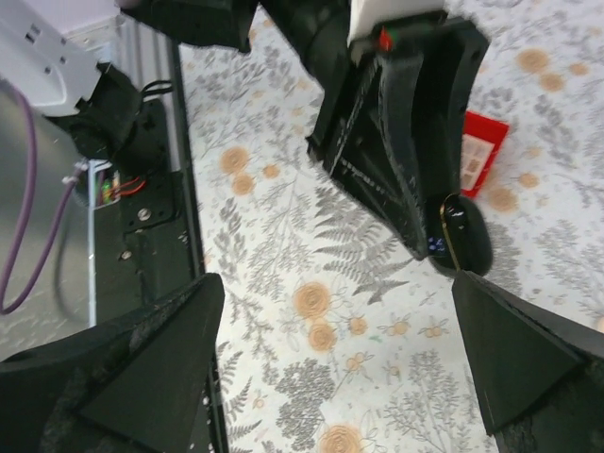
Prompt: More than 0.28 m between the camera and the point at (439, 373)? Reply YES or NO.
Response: YES

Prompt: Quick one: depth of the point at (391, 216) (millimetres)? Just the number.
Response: 248

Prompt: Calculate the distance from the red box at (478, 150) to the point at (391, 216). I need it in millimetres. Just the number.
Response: 276

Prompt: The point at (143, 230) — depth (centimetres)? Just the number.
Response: 52.6

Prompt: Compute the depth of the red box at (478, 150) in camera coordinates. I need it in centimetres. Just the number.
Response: 46.3

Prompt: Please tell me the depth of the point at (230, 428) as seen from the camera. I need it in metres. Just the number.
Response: 0.413

